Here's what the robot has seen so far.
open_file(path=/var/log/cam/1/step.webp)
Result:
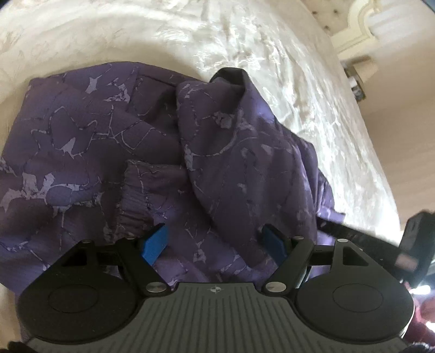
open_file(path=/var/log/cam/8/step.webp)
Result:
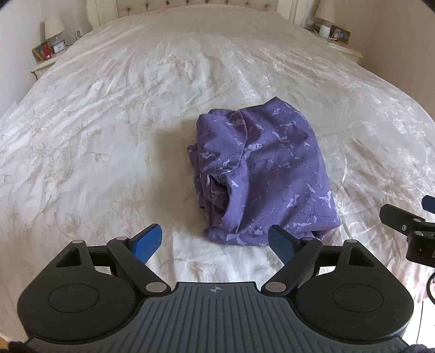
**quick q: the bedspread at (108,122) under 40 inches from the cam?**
yes

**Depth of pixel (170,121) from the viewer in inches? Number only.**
16.2

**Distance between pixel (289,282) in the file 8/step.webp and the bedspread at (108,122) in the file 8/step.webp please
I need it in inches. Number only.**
19.1

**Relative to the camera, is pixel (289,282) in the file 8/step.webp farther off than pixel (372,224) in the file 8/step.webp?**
no

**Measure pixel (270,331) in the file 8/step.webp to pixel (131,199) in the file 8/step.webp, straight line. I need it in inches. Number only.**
12.3

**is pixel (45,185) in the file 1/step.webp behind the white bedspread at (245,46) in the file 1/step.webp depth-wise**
no

